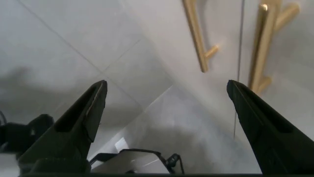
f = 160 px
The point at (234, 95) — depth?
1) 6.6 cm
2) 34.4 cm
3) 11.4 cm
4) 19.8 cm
3
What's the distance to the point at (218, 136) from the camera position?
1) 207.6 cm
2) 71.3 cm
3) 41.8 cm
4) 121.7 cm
2
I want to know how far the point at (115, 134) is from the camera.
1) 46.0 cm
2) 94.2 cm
2
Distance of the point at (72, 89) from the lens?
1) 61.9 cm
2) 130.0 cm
1
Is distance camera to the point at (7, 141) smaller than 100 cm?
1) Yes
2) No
1
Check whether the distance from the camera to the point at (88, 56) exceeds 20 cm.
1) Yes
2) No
1
